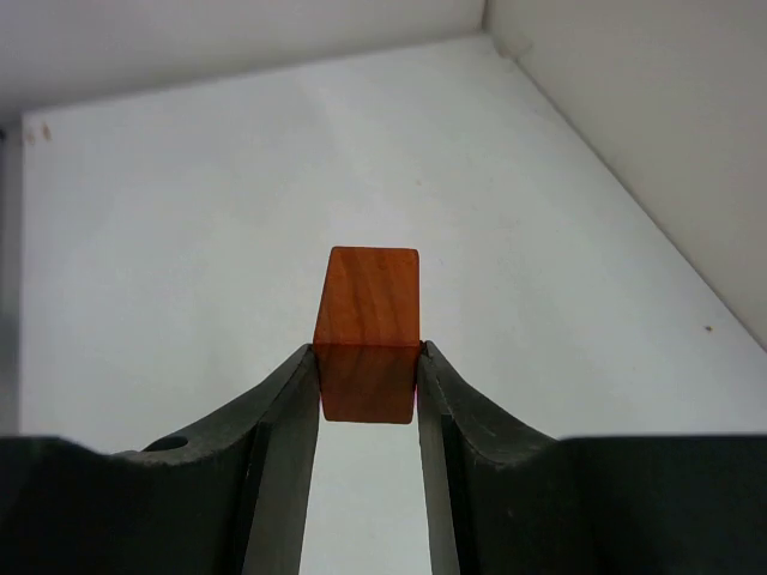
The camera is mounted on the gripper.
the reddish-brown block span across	1.2 inches
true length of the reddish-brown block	2.3 inches
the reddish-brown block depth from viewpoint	5.6 inches
